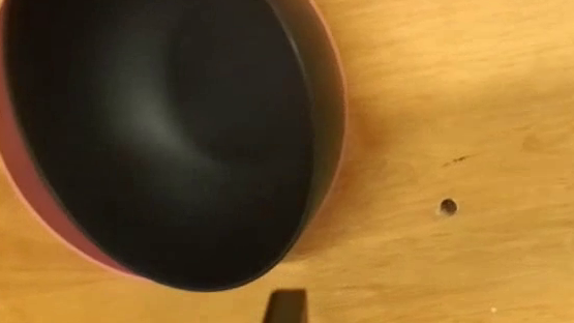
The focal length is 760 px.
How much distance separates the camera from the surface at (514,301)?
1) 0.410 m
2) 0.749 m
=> 1
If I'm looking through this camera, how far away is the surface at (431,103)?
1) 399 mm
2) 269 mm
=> 1
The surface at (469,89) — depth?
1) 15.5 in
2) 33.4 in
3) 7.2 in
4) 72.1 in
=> 1
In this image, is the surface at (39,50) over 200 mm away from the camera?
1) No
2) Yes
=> 2
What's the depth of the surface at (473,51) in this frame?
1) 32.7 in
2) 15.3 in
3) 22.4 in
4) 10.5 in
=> 2
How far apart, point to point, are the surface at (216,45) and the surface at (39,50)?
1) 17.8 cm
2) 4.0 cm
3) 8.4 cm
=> 3
